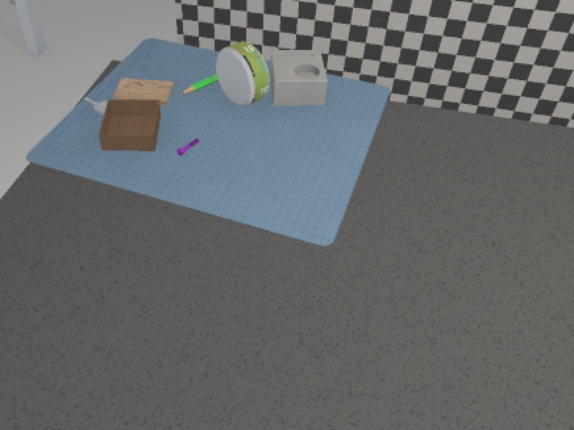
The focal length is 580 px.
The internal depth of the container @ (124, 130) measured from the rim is 25 mm.
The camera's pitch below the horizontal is 45°.
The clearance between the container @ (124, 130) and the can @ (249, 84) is 98 mm.
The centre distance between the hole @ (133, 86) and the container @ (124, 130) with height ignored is 100 mm.
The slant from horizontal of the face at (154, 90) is 0°.
